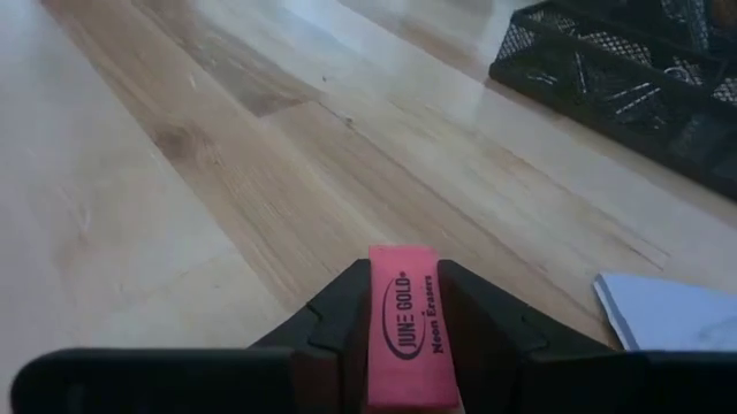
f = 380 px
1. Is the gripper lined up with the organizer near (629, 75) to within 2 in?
no
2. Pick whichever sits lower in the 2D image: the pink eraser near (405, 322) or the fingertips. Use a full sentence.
In the 2D image, the pink eraser near (405, 322) appears lower than the fingertips.
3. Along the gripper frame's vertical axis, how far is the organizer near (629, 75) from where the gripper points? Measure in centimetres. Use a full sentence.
The up/down move of the end effector in its own frame that lines it up with the organizer near (629, 75) is 5.3 cm up.
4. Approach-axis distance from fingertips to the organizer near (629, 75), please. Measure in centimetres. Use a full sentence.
Measured along the approach axis, the fingertips are short of the organizer near (629, 75) by 9.7 cm.
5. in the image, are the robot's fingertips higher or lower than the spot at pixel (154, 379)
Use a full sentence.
The robot's fingertips are higher in the image.
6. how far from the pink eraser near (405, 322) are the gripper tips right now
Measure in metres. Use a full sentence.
Distance from the claw tips to the pink eraser near (405, 322) is estimated at 0.020 m.
